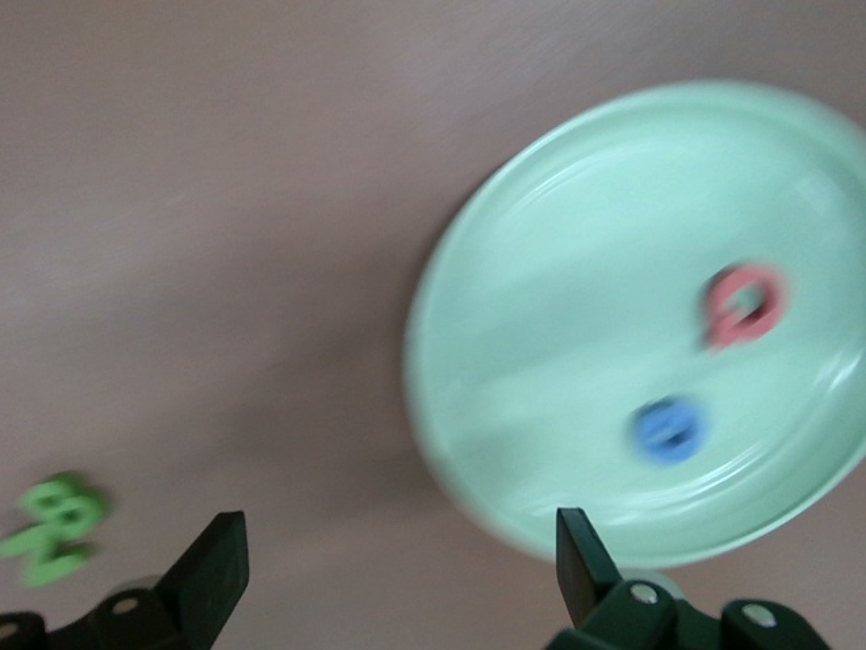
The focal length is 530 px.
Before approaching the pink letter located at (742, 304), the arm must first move 14 cm to the right and 6 cm up.
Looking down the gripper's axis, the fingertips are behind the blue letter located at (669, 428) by 7 cm.
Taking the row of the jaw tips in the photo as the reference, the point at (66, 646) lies below it.
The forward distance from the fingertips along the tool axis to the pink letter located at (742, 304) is 6 cm.
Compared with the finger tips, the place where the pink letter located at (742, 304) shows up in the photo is higher.
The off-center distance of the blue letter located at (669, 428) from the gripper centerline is 12 cm to the right.
